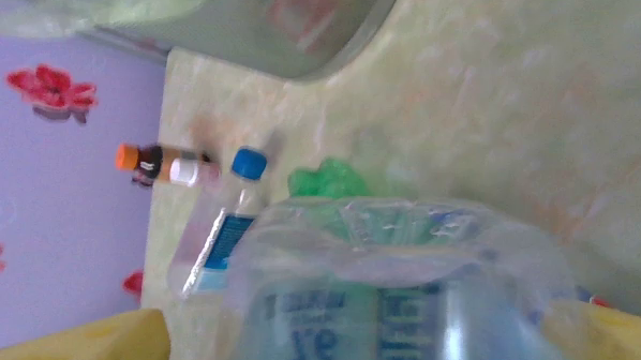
**camera to the blue-capped bottle at pixel (198, 271) distance pls**
about 39.1 cm

**What's the sideways correction so the jaws line up with the blue-capped bottle at pixel (198, 271)?**
left: 14.0 cm

